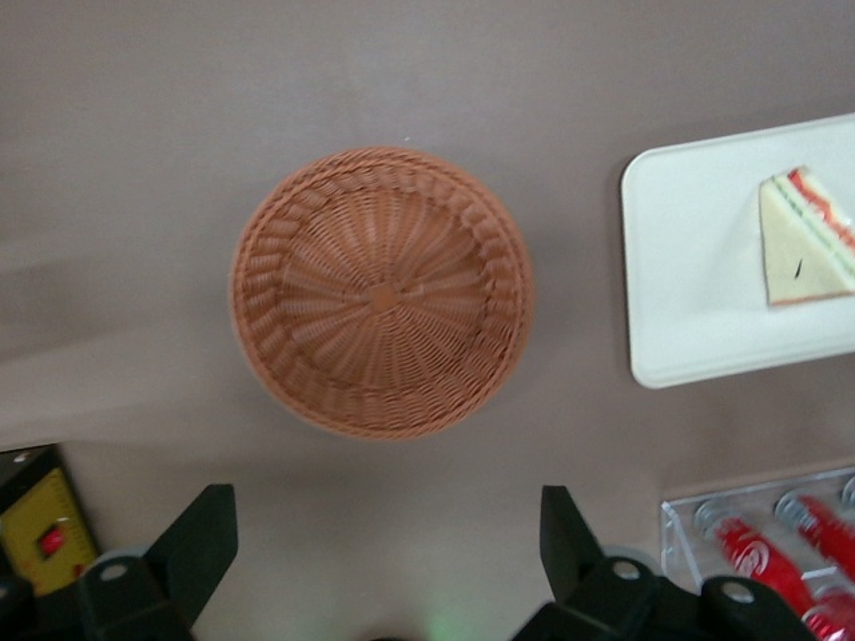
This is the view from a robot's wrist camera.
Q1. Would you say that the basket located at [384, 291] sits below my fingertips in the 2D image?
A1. No.

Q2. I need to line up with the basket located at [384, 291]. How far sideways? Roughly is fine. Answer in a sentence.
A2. To line the gripper up with the basket located at [384, 291], it needs to move 3 cm to the left.

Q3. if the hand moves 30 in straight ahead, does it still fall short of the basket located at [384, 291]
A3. No

